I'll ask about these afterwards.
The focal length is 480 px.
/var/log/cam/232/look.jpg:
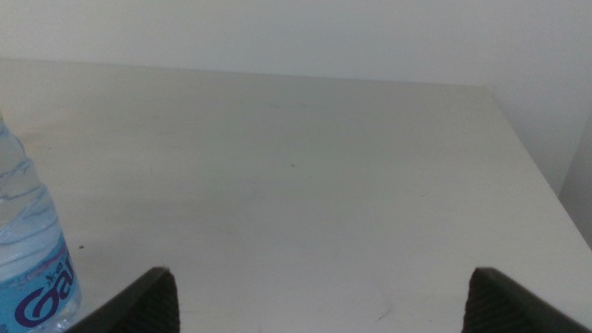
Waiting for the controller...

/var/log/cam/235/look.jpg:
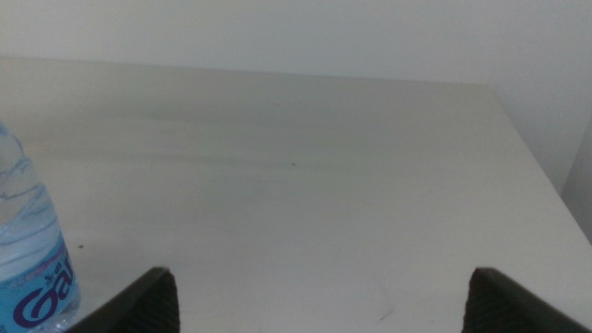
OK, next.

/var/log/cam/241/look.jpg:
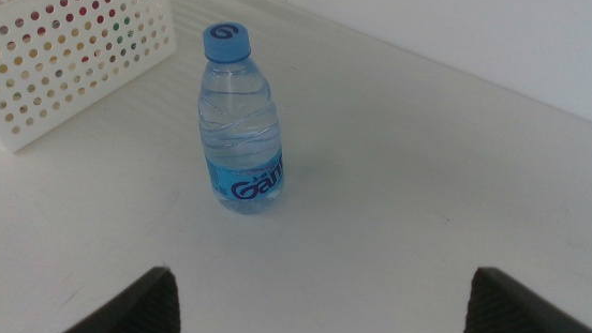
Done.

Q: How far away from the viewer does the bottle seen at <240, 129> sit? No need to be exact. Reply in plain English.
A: I'd say 358 millimeters.
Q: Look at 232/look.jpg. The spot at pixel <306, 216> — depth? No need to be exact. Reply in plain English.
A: Maybe 378 millimeters.
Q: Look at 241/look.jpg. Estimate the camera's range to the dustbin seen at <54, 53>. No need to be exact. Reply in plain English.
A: Roughly 472 millimeters.
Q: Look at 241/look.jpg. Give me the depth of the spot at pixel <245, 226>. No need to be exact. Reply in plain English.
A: Looks like 419 millimeters.
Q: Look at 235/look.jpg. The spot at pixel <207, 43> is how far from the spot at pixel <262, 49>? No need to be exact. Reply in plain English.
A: Roughly 70 millimeters.
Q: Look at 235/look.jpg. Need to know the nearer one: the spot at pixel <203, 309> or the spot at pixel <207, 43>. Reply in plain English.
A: Closer: the spot at pixel <203, 309>
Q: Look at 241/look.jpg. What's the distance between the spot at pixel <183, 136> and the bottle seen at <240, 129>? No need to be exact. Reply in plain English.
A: About 164 millimeters, straight-line.
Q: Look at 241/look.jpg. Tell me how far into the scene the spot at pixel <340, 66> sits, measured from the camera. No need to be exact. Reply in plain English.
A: Close to 583 millimeters.
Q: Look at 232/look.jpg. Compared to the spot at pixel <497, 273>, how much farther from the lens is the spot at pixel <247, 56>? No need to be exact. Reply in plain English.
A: Close to 514 millimeters.
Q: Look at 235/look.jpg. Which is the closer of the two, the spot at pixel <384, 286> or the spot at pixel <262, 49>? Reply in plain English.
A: The spot at pixel <384, 286> is the nearer one.
